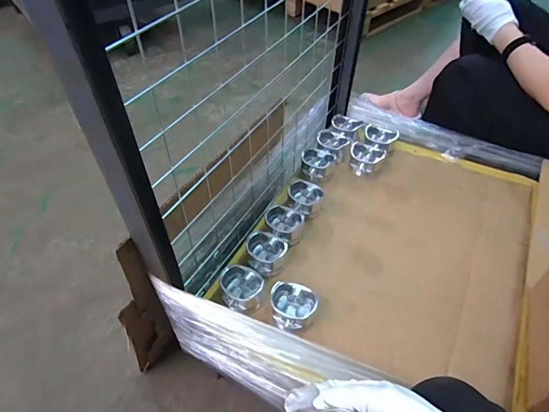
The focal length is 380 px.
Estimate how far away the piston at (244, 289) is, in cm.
67.0
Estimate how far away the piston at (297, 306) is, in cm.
63.6
